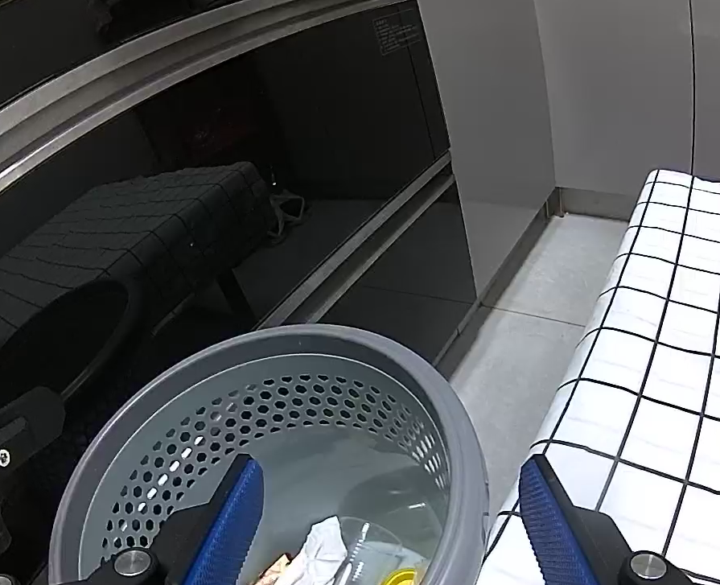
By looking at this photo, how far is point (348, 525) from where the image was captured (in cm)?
42.3

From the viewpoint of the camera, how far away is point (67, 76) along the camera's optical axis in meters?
0.284

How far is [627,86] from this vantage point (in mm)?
905

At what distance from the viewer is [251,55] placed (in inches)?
16.36

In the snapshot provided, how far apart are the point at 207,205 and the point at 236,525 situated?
14.17 inches

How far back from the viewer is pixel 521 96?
0.920 m

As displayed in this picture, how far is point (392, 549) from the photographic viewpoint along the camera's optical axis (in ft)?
1.365

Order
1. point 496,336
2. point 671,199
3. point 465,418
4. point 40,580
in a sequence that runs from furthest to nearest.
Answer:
point 496,336 → point 671,199 → point 40,580 → point 465,418

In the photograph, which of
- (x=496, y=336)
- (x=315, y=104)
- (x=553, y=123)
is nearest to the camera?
(x=315, y=104)

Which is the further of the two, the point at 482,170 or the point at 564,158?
the point at 564,158

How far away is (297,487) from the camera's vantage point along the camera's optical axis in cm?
41.4

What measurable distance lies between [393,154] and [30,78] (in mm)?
441

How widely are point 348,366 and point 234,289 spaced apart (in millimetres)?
178

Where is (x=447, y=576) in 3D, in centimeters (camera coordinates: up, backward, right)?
(-11.4, -17.4, 3.5)

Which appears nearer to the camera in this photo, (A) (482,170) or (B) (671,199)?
(B) (671,199)

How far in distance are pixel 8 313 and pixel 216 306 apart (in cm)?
19.3

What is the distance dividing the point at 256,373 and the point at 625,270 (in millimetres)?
282

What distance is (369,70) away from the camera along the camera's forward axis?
54.8 cm

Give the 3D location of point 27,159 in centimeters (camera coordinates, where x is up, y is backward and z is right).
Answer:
(9.8, -27.7, -22.8)

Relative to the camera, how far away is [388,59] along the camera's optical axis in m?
0.571

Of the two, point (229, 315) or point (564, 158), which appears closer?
point (229, 315)

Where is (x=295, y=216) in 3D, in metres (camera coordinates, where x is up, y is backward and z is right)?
(0.078, -0.501, -0.066)

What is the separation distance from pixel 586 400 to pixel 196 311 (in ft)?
1.066
